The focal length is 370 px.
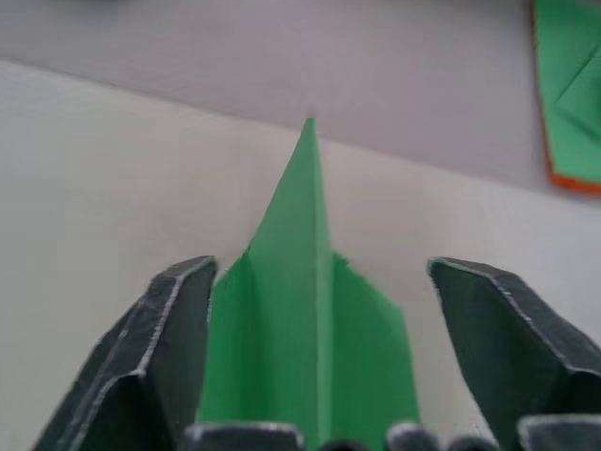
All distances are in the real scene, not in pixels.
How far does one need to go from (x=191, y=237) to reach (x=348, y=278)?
0.229 feet

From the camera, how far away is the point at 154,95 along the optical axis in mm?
185

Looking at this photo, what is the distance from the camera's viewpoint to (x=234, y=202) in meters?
0.174

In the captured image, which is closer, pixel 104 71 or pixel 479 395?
pixel 479 395

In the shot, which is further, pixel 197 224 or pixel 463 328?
pixel 197 224

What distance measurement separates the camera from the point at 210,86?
0.194 m

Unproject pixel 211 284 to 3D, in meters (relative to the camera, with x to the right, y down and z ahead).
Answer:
(-0.027, 0.018, 0.113)

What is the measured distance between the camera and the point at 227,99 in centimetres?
19.3

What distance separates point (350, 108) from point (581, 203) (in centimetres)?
15.2

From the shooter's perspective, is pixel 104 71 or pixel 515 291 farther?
pixel 104 71

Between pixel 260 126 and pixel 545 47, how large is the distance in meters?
0.212

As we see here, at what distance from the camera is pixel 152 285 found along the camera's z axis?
0.075 metres

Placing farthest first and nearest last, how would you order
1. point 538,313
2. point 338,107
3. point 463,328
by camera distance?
point 338,107 → point 463,328 → point 538,313

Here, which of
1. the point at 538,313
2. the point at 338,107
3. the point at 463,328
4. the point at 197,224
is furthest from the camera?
the point at 338,107

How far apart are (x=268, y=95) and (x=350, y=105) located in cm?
4.6

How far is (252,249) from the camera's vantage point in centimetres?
15.0

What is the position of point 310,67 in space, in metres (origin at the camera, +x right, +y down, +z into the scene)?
(0.006, -0.090, 0.211)

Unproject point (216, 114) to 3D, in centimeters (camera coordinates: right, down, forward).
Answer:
(-4.2, -5.6, 18.8)

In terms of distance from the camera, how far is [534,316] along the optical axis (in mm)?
66

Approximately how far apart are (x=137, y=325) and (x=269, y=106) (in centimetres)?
15.5

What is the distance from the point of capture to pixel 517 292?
0.235 feet

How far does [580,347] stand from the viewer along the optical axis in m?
0.061

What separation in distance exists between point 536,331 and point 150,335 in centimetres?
6.5
